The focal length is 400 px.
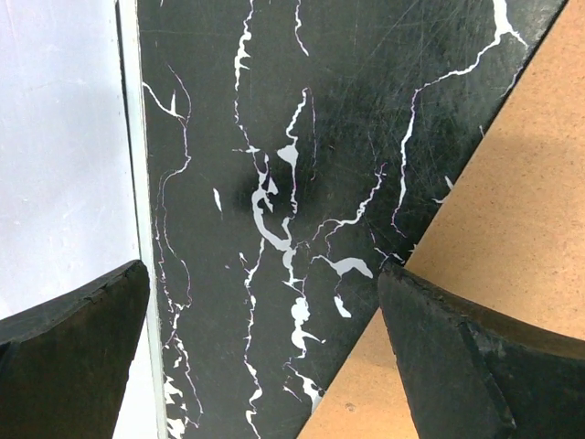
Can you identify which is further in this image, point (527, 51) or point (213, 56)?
point (213, 56)

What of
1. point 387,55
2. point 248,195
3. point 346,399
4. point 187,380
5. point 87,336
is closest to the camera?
point 87,336

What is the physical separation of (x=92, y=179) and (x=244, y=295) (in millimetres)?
100

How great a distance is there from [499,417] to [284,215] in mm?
100

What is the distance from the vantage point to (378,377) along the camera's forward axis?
0.560 feet

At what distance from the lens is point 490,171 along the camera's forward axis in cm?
12.5

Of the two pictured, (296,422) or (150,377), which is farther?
(150,377)

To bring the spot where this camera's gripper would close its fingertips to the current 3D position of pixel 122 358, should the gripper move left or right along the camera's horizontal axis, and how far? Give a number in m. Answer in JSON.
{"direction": "left", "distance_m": 0.043}

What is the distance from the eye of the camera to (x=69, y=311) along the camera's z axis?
91mm

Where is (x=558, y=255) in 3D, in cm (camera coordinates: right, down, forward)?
(8.4, 1.1, 12.8)

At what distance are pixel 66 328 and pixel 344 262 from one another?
0.329 ft

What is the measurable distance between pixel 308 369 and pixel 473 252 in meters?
0.094

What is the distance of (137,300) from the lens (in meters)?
0.134

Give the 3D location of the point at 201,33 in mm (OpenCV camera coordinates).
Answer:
(-33, -67, 140)

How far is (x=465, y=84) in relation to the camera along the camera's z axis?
118mm

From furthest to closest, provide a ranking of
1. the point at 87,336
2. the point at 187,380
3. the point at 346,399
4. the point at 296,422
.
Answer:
the point at 187,380, the point at 296,422, the point at 346,399, the point at 87,336

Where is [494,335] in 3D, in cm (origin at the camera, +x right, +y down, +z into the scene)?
(4.0, 2.3, 8.1)

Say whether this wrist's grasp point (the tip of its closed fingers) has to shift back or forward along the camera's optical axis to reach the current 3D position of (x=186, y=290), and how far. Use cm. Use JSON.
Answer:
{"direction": "forward", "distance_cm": 4.6}

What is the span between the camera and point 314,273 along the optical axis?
0.535ft

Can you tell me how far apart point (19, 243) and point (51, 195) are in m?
0.026

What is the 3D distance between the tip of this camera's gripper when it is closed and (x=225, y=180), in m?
0.041

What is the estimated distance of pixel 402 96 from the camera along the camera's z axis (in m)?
0.125

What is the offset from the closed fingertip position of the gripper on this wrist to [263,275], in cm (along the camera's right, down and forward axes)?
(-0.2, 0.5, 2.4)

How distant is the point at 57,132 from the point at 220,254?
94 mm

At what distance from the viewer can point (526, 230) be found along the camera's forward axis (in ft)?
0.421

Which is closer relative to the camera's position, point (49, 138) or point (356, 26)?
point (356, 26)

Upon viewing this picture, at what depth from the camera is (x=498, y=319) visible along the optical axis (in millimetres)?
93
